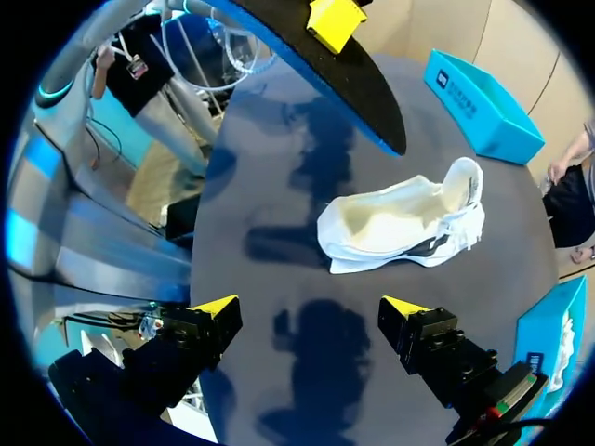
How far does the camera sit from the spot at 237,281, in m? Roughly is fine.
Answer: Around 0.28 m.
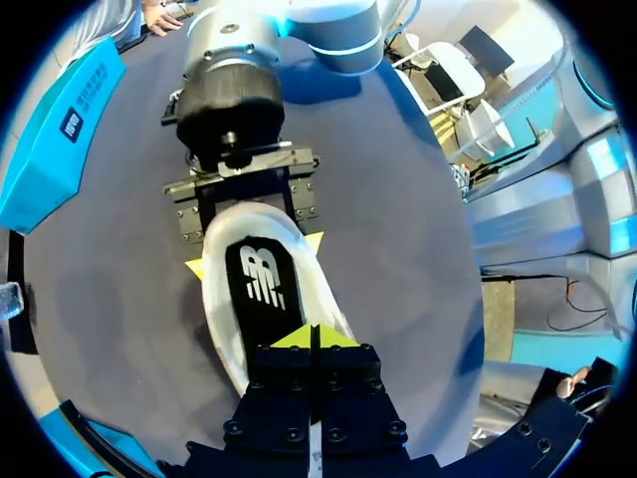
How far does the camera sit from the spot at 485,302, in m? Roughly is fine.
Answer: Around 1.24 m.
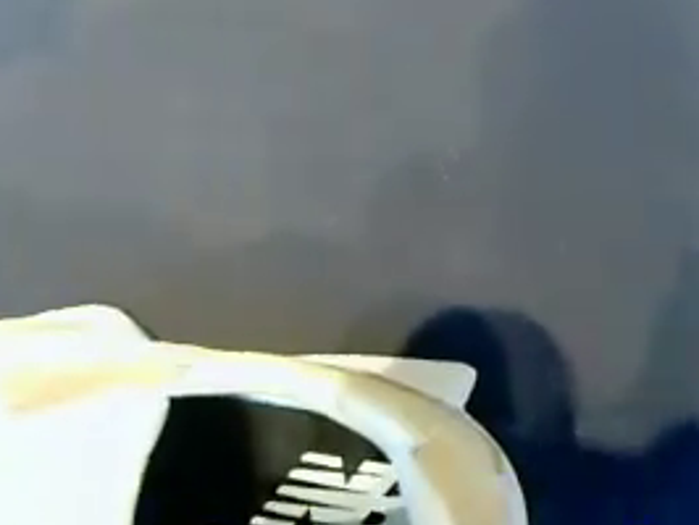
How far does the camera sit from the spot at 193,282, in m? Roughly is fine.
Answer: Around 0.23 m.
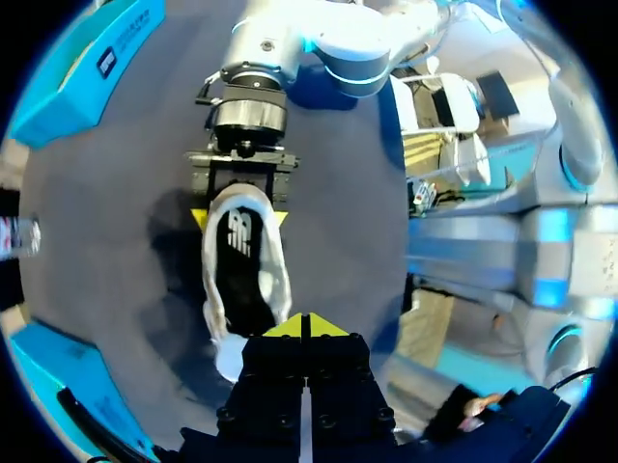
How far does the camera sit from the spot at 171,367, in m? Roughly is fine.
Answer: Around 0.24 m.
